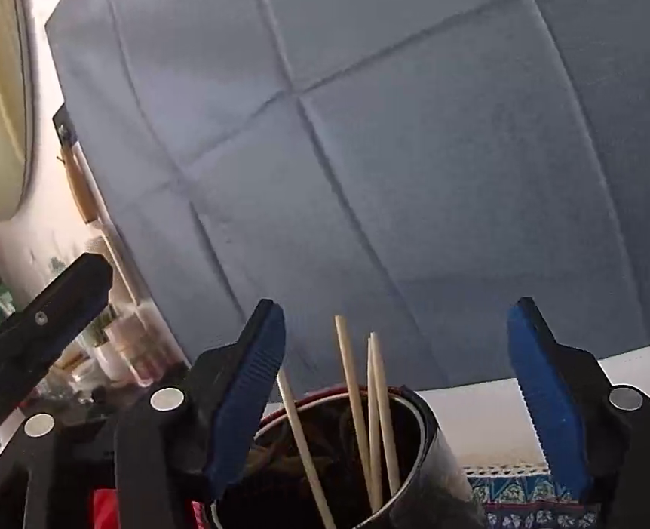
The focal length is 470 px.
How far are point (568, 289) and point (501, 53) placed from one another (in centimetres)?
19.2

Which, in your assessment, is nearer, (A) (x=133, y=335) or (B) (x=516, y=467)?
(B) (x=516, y=467)

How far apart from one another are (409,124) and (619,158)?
0.529 feet

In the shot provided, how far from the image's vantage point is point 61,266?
0.71 m

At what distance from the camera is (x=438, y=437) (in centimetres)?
16.6

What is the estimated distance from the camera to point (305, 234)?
1.436 ft

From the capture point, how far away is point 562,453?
0.08 meters

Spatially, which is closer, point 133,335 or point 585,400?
point 585,400

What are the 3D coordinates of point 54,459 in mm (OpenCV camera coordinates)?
(-49, 36, 67)

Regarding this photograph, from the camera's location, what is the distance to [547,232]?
0.32 m

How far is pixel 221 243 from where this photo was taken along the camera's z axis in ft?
1.67

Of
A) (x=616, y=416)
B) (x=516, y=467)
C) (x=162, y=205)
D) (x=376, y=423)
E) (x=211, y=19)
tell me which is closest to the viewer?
(x=616, y=416)

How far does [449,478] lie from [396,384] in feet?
1.06

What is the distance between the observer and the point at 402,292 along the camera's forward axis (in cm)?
41.4

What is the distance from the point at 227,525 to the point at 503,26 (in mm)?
335

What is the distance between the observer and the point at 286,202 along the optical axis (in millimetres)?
433

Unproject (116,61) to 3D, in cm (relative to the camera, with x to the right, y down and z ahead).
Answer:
(-26.0, -23.0, 48.1)

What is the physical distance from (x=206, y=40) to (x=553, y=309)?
40.1 centimetres

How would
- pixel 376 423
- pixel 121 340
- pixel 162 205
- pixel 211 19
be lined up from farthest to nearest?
pixel 121 340 > pixel 162 205 > pixel 211 19 > pixel 376 423

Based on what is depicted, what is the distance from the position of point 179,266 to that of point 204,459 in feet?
1.71

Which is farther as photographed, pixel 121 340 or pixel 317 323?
pixel 121 340

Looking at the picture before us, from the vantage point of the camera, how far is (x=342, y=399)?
22.2cm

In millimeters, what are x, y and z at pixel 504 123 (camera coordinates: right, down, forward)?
(127, -99, 302)
